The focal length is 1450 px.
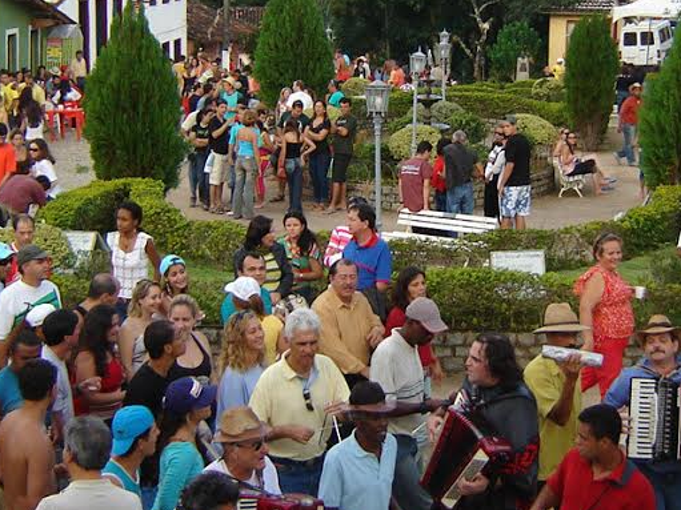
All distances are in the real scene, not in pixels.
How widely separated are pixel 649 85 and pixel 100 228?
255 inches

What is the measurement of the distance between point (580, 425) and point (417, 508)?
1.05 metres

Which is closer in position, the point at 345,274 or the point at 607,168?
the point at 345,274

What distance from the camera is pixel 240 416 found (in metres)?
5.95

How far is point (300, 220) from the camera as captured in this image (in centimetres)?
1151

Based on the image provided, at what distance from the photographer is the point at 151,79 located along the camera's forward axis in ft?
56.9

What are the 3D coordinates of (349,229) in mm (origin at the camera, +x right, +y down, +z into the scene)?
(78, -207, 11798)

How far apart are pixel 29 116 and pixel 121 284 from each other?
50.4 feet

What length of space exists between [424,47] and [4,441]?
43.4 meters

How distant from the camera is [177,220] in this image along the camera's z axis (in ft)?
50.0

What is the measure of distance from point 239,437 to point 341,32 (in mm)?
44582

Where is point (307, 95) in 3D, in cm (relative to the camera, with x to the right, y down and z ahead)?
(-53, -256, 2311)

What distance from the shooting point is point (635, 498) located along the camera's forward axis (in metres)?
6.01

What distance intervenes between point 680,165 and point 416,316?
30.8 ft

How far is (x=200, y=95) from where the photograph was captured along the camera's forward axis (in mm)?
22828

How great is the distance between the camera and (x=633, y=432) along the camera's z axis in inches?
283

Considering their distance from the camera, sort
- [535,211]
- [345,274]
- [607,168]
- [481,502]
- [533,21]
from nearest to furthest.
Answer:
[481,502] < [345,274] < [535,211] < [607,168] < [533,21]

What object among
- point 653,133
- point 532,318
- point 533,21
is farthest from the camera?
point 533,21

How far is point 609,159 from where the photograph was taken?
1072 inches

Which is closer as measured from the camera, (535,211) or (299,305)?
(299,305)

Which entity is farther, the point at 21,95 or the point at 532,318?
the point at 21,95

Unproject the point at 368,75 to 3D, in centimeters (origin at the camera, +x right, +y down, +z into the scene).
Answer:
(65, -420, 3363)

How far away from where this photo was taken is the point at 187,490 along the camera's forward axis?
532 centimetres
